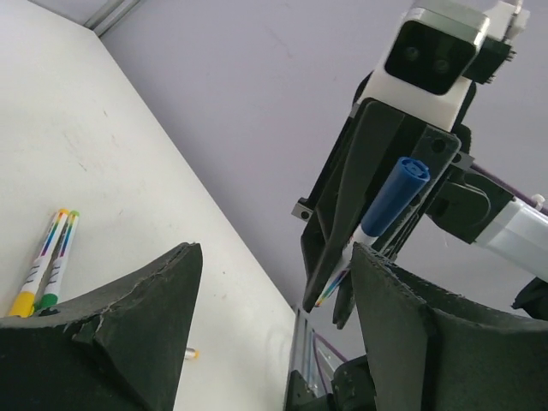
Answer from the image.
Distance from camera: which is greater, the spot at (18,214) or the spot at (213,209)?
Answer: the spot at (213,209)
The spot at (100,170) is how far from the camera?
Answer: roughly 16.4 inches
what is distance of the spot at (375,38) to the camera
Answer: roughly 24.3 inches
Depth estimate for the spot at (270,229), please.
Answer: roughly 28.7 inches
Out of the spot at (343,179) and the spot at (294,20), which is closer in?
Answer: the spot at (343,179)
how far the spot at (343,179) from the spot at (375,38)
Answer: roughly 21.5 inches
